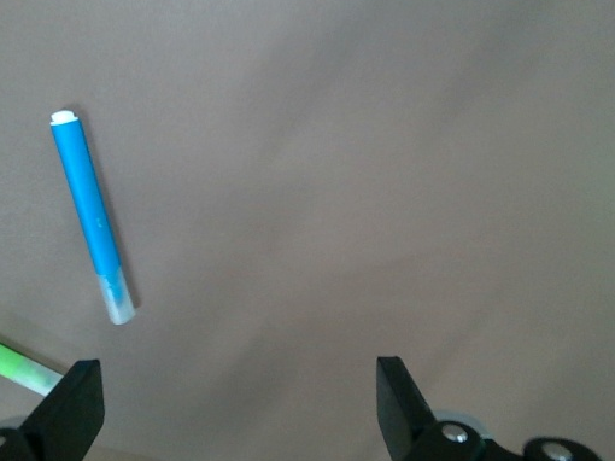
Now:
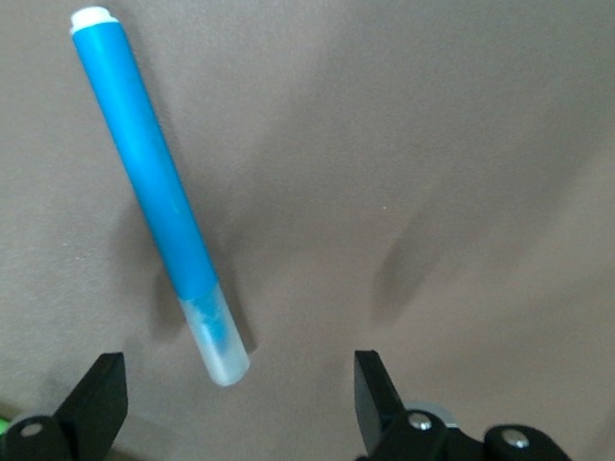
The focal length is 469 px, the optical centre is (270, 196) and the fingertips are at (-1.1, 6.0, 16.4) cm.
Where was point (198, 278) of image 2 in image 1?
[109, 263]
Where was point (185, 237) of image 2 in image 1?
[103, 240]
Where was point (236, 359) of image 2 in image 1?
[127, 311]
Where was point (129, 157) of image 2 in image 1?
[78, 202]
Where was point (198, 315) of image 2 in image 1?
[106, 283]
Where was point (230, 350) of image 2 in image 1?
[124, 305]
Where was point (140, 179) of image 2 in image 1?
[82, 212]
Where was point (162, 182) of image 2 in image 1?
[94, 211]
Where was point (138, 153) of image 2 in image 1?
[83, 200]
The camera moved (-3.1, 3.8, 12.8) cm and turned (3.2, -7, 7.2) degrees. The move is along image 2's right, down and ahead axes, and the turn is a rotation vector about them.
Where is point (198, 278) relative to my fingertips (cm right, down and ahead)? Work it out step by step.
Match in image 1: (109, 263)
Lens distortion: small
Without the rotation = (109, 263) rotated by (-3.2, 7, -7.2) degrees = (180, 303)
Parallax in y = 303 − 278 = 25 px
Pixels from centre = 303 − 196 = 107 px
Depth = (focal length × move down − pixels from centre × move ahead) ÷ parallax = (469 × 3.8 − 107 × 12.8) ÷ 25 = (1782.2 − 1369.6) ÷ 25 = 412.6 ÷ 25 = 16.5 cm
Right of the camera = (x − centre x) × depth ÷ focal length = (198 − 270) × 16.5 ÷ 469 = -2.5 cm
Down from the camera = (y − centre y) × depth ÷ focal length = (278 − 196) × 16.5 ÷ 469 = 2.9 cm
Offset = (right, down, depth) − fingertips = (-2.5, 2.9, 16.5) − (-1.1, 6.0, 16.4) = (-1.4, -3.1, 0.1) cm
Between the fingers? no
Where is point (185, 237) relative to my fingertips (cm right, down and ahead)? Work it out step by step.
Match in image 1: (103, 240)
Lens distortion: small
Without the rotation = (103, 240) rotated by (-3.2, 7, -7.2) degrees = (172, 281)
Parallax in y = 281 − 237 = 44 px
Pixels from centre = 281 − 196 = 85 px
Depth = (focal length × move down − pixels from centre × move ahead) ÷ parallax = (469 × 3.8 − 85 × 12.8) ÷ 44 = (1782.2 − 1088) ÷ 44 = 694.2 ÷ 44 = 15.8 cm
Right of the camera = (x − centre x) × depth ÷ focal length = (185 − 270) × 15.8 ÷ 469 = -2.9 cm
Down from the camera = (y − centre y) × depth ÷ focal length = (237 − 196) × 15.8 ÷ 469 = 1.4 cm
Offset = (right, down, depth) − fingertips = (-2.9, 1.4, 15.8) − (-1.1, 6.0, 16.4) = (-1.8, -4.6, -0.6) cm
Between the fingers? no
